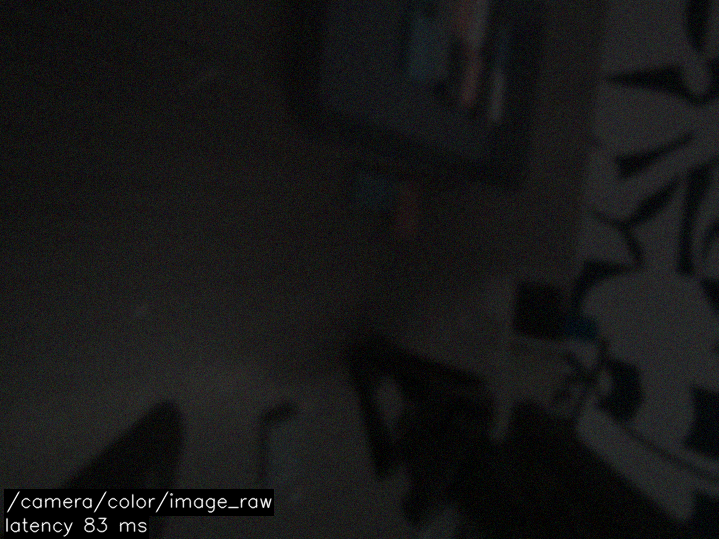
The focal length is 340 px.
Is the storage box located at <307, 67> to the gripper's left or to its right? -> left
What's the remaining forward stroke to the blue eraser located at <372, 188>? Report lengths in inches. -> 7.1
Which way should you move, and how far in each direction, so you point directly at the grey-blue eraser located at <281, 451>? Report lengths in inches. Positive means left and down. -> [1.5, 5.4]
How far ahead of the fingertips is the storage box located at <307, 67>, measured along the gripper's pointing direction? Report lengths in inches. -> 5.9
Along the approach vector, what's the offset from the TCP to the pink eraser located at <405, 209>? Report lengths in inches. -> 7.8
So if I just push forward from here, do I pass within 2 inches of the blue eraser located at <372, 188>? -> Yes
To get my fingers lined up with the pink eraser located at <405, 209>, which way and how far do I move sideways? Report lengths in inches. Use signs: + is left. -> -2.2
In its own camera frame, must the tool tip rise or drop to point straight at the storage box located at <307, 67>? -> up
